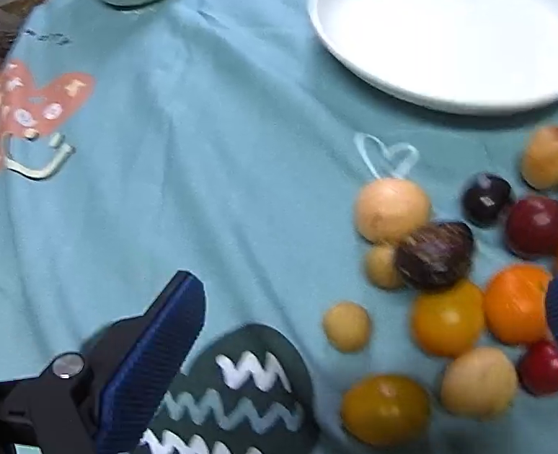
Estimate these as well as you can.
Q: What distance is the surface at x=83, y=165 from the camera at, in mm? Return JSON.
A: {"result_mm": 321}
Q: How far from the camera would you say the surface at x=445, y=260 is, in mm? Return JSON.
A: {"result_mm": 198}
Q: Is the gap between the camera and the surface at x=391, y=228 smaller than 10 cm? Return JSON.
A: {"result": false}
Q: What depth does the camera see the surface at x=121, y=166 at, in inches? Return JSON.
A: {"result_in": 12.5}
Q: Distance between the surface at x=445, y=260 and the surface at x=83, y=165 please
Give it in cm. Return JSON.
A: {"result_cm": 26.8}
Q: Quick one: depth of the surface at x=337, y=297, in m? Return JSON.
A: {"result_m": 0.248}
